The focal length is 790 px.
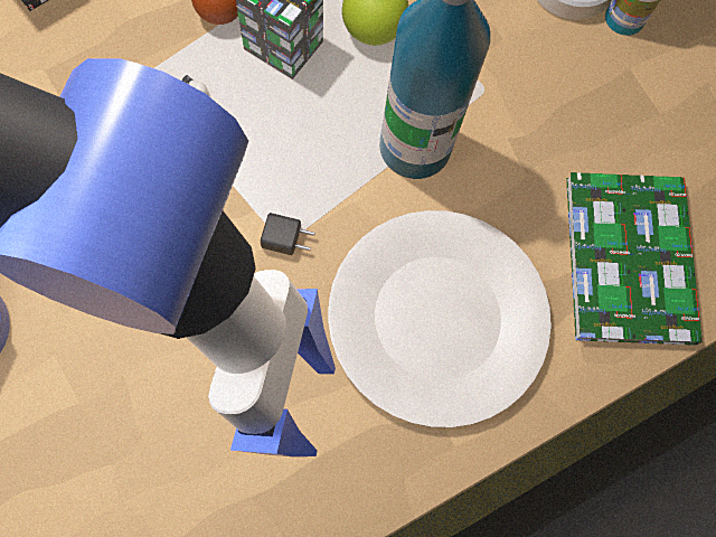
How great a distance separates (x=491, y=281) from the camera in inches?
35.77

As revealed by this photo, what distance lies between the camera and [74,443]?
2.747 feet

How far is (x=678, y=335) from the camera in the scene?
88.7 centimetres

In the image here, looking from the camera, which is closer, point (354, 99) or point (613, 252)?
point (613, 252)

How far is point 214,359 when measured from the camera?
0.438 meters

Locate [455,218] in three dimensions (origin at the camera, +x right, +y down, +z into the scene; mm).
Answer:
(113, -58, 918)

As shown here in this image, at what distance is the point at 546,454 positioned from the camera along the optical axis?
57.54 inches

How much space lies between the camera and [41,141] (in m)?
0.318

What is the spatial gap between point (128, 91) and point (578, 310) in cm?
66.8

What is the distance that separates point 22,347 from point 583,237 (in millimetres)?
645

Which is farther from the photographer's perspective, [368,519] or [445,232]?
[445,232]

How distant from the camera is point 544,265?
0.923 metres

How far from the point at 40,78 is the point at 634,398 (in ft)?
3.813

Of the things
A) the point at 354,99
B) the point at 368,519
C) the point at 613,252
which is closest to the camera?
the point at 368,519

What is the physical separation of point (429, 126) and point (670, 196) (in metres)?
0.322

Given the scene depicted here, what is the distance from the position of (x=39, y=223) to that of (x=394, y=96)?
1.803 ft

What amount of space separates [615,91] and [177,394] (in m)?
0.649

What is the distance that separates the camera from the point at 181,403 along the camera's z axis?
33.68 inches

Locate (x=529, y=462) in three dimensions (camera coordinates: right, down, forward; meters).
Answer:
(0.315, 0.356, 1.456)

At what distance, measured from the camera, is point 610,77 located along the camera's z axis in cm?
100.4

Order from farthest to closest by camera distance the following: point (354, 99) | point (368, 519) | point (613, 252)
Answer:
point (354, 99) > point (613, 252) > point (368, 519)

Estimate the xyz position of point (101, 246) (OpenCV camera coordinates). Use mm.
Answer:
(-102, -9, 312)
